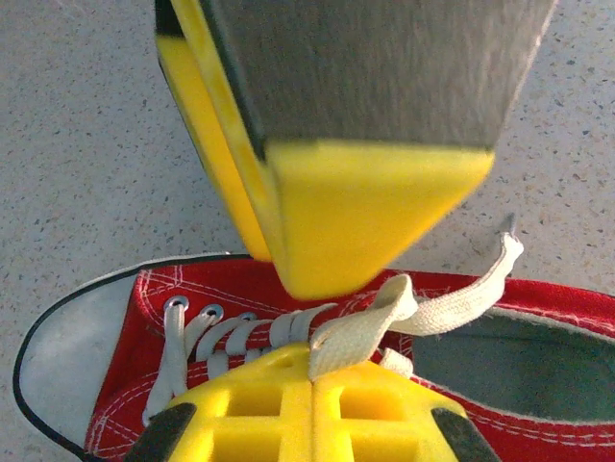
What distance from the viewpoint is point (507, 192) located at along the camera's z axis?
0.581 feet

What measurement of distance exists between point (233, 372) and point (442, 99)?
0.206ft

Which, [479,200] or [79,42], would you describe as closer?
[479,200]

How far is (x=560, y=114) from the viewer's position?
0.615ft

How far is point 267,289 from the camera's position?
150mm

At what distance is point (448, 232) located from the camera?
17.6 cm

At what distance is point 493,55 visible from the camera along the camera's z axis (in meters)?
0.044

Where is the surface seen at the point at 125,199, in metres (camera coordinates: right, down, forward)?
(-0.115, -0.019, 0.235)

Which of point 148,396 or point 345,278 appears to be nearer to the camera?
point 345,278

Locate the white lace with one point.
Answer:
[394, 308]

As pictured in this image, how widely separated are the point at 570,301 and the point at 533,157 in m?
0.101

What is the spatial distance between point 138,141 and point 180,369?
0.181 m

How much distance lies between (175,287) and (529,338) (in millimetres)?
129

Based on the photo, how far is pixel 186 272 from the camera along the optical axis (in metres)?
0.160

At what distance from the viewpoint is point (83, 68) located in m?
0.311

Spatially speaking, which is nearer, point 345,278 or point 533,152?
point 345,278

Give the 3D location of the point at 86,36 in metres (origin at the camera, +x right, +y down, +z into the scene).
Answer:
(-0.199, -0.174, 0.332)

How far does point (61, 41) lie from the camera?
0.338 metres
